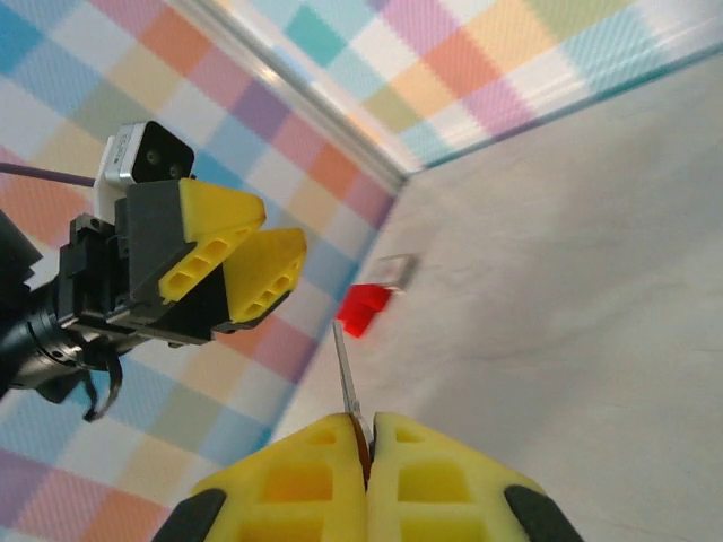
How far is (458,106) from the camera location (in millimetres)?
700

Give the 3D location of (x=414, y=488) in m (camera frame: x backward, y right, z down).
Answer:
(-0.072, 0.009, 0.035)

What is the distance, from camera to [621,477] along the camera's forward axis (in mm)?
294

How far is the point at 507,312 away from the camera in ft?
1.515

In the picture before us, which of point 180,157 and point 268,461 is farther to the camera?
point 180,157

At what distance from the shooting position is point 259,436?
774mm

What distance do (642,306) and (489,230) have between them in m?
0.238

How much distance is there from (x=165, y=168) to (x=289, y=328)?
1.867 ft

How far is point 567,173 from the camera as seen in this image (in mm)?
510

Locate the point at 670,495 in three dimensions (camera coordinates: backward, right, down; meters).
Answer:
(-0.268, 0.191, 0.136)

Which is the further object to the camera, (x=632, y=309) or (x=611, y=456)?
(x=632, y=309)

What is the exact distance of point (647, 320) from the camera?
0.340 meters

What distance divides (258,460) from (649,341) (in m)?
0.350

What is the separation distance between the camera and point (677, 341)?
31.5cm

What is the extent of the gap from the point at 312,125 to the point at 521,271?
1.785 feet

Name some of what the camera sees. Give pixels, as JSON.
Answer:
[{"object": "key", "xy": [345, 373]}]

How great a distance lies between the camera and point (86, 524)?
2.102ft

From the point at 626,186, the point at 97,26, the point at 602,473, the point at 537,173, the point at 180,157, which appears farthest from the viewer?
the point at 97,26
